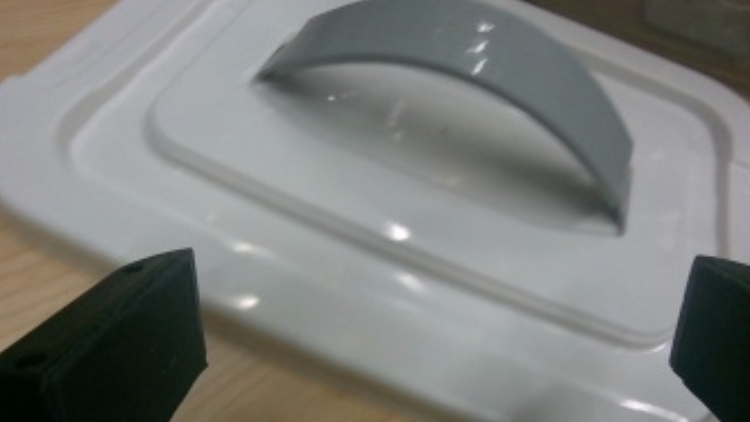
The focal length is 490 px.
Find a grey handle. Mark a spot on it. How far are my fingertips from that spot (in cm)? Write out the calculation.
Where the fingertips would meet: at (434, 287), depth ≈ 11.4 cm
Grey handle: at (449, 35), depth ≈ 12.4 cm
Ahead = object depth − fingertip depth = 12.4 − 11.4 = 1.0 cm
Right of the fingertips ≈ 0.5 cm
Down from the fingertips ≈ -6.3 cm
Straight-line distance = √(ahead² + right² + down²) = √(1.0² + 0.5² + (-6.3)²) = 6.4 cm
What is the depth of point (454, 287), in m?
0.139
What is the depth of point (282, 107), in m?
0.169
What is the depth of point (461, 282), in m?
0.140
